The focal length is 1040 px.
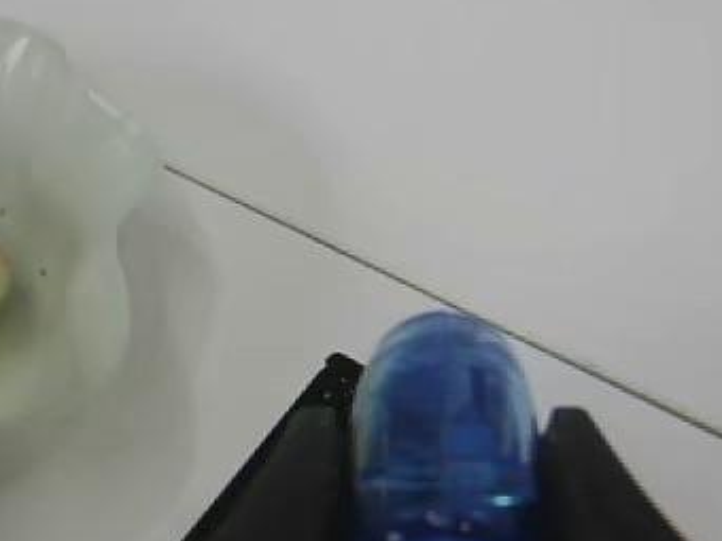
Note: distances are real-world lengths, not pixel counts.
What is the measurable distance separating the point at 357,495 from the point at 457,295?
0.871 ft

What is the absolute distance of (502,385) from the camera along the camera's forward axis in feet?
0.345

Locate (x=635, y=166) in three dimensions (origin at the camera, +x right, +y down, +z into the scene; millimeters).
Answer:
(105, -40, 389)

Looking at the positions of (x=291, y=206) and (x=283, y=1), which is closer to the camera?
(x=291, y=206)

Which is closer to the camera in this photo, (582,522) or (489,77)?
(582,522)

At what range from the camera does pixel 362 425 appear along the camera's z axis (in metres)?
0.106

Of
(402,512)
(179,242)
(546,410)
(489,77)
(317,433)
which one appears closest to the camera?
(402,512)

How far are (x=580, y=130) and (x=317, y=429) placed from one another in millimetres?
314

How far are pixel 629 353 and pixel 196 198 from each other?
0.172 m

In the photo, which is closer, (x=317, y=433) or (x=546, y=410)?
(x=317, y=433)

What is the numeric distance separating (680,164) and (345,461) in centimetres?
31.5

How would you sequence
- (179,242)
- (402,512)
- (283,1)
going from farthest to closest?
(283,1) > (179,242) > (402,512)

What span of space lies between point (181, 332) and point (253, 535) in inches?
10.95

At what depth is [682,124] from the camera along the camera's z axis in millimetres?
401

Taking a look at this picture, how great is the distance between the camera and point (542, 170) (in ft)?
1.287

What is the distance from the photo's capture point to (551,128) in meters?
0.406

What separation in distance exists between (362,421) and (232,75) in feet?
1.156

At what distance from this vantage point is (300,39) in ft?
1.482

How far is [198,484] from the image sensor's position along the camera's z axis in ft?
1.070

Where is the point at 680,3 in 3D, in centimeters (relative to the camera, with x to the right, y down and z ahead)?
(14.1, -11.8, 44.6)

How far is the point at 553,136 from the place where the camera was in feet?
1.321

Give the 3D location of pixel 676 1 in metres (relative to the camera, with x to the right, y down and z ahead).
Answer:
(0.139, -0.119, 0.446)

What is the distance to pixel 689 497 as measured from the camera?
307mm
